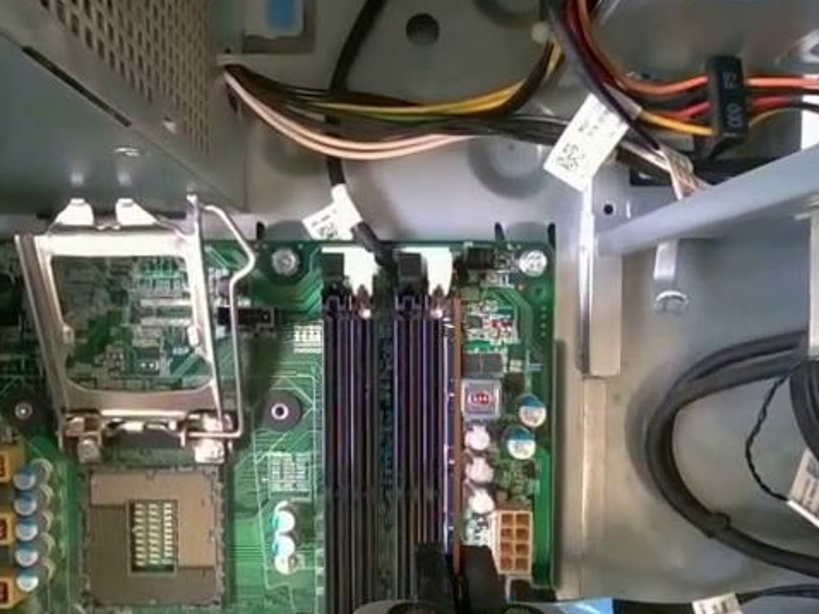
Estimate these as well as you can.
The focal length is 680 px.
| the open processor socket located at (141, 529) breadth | 3.8 centimetres |
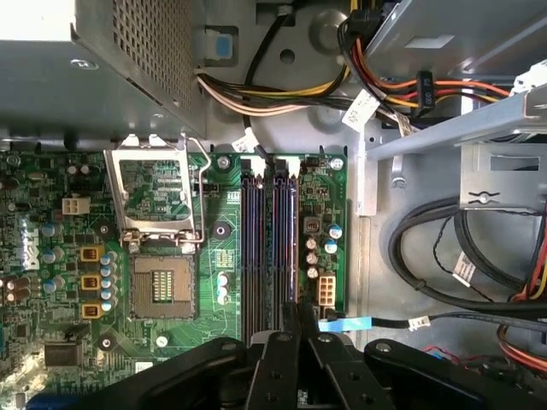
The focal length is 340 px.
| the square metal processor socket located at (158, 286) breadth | 3.9 centimetres |
